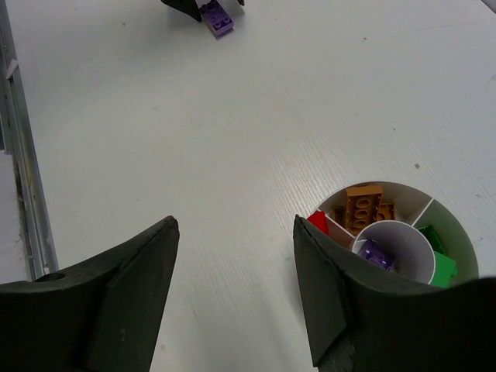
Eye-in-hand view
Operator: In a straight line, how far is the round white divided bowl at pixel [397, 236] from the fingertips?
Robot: 17.8 centimeters
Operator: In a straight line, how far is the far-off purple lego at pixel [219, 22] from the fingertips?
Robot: 43.0 centimeters
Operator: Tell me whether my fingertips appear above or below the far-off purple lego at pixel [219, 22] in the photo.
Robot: below
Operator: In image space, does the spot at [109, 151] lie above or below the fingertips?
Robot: above
